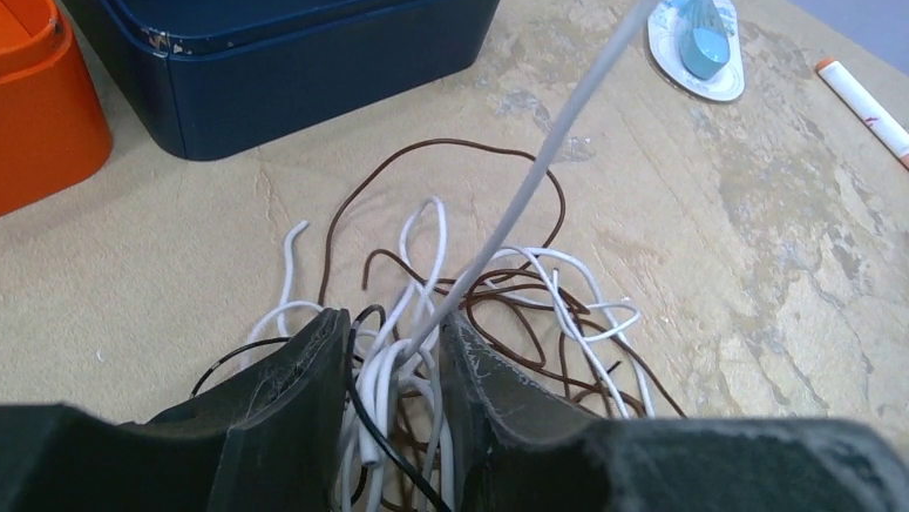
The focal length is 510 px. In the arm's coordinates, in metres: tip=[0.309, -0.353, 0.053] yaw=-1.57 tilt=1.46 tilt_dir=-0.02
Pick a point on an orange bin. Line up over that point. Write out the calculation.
Orange bin: pixel (12, 135)
Spot straight below the gripper: (380, 350)
Offset right in the picture ≈ -0.124 m
Offset up in the picture ≈ 0.050 m
Picture right, in the arm's axes = (cos(yaw), sin(yaw)) = (cos(-1.57), sin(-1.57)) = (0.001, -1.000)
Picture up, in the arm's axes = (-sin(yaw), cos(yaw)) = (1.000, 0.001)
Move = offset right · picture right + offset up · picture up = -0.124 · (0.001, -1.000) + 0.050 · (1.000, 0.001) = (0.050, 0.124) m
Goal = tip + move = (0.309, -0.353) + (0.050, 0.124) = (0.359, -0.229) m
Length of the move = √(0.050² + 0.124²) = 0.134 m
Lined up to begin with (within 0.02 m)? 0.134 ≥ 0.02, so no
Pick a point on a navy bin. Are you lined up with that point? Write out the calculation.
Navy bin: pixel (251, 39)
Spot straight below the gripper: (380, 350)
Offset right in the picture ≈ -0.057 m
Offset up in the picture ≈ 0.090 m
Picture right, in the arm's axes = (cos(yaw), sin(yaw)) = (cos(-1.57), sin(-1.57)) = (0.001, -1.000)
Picture up, in the arm's axes = (-sin(yaw), cos(yaw)) = (1.000, 0.001)
Move = offset right · picture right + offset up · picture up = -0.057 · (0.001, -1.000) + 0.090 · (1.000, 0.001) = (0.090, 0.057) m
Goal = tip + move = (0.309, -0.353) + (0.090, 0.057) = (0.399, -0.296) m
Length of the move = √(0.090² + 0.057²) = 0.107 m
Lined up (within 0.02 m)? 0.107 ≥ 0.02, so no
